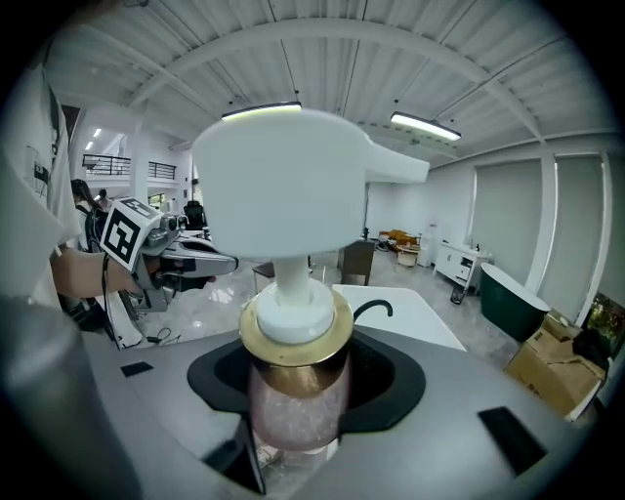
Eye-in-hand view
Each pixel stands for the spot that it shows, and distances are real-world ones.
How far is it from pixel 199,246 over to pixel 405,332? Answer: Approximately 1389 millimetres
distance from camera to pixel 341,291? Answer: Approximately 1147 millimetres
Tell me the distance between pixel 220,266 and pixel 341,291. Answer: Approximately 1076 millimetres
